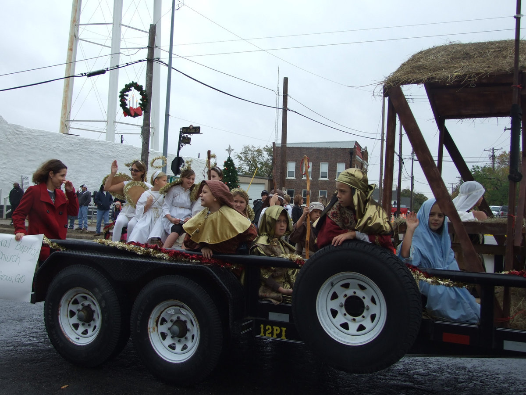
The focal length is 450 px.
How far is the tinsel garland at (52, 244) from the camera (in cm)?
438.3
